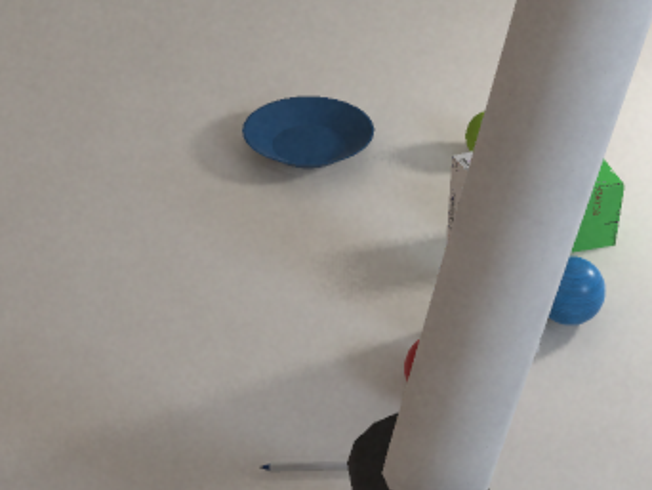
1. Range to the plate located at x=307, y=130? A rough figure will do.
~1.5 m
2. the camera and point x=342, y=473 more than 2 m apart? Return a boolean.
false
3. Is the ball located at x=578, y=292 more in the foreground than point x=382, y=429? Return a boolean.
false
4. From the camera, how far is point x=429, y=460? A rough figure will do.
~0.9 m
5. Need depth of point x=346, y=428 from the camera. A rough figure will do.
~1.2 m
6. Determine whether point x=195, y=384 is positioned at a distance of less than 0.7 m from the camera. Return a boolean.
false
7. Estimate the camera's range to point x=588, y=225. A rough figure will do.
~1.3 m
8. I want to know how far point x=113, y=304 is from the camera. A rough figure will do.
~1.3 m
